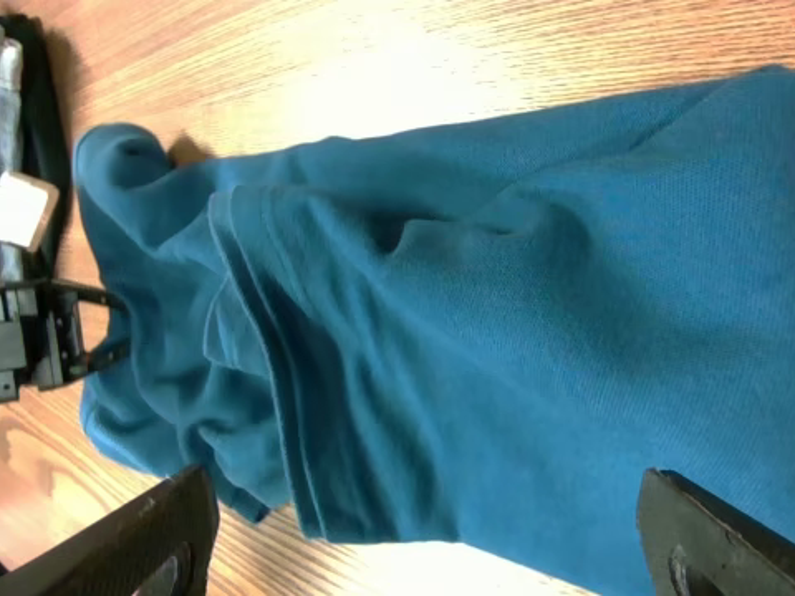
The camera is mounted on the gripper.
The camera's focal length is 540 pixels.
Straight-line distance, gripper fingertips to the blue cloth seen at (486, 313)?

The gap is 0.102 meters.

